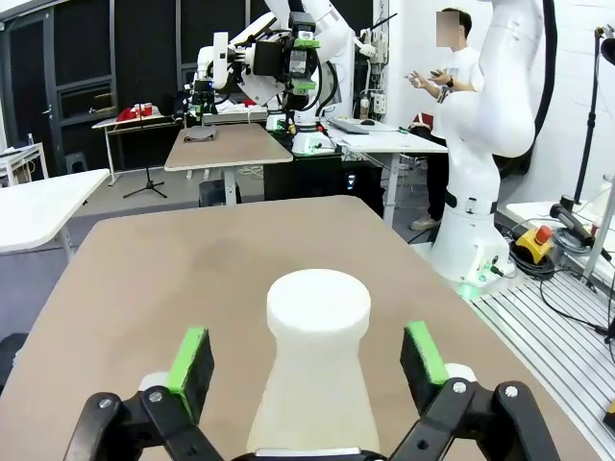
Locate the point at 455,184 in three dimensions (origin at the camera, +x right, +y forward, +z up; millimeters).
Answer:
(298, 649, 104)

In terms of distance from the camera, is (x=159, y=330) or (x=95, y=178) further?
(x=95, y=178)

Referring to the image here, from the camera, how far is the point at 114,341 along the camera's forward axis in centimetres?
35.6

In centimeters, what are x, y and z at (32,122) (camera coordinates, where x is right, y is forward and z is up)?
(-374.2, 349.6, 156.3)

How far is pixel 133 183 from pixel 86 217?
92.3 cm

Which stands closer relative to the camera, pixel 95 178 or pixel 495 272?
pixel 495 272

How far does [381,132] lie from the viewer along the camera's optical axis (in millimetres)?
2221

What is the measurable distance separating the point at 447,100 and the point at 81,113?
14.962ft

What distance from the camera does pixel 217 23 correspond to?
355.7 centimetres

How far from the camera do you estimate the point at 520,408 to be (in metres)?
0.080

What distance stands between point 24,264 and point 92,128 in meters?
2.261

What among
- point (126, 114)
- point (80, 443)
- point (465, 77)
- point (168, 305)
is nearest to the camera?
point (80, 443)

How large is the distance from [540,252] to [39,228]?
1223 mm

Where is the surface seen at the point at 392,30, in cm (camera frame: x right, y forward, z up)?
(113.7, 393.5, 273.0)

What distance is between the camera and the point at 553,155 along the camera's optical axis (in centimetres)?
218.7

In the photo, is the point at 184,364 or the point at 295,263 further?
the point at 295,263

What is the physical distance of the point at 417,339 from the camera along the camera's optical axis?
123 mm

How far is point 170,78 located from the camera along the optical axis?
367.7 centimetres

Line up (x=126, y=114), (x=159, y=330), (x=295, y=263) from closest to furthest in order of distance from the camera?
(x=159, y=330) → (x=295, y=263) → (x=126, y=114)

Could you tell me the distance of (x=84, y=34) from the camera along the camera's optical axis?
10.416ft

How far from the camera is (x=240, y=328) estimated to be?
390 mm

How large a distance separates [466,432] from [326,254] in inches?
18.21

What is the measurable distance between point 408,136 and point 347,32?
65.87 inches
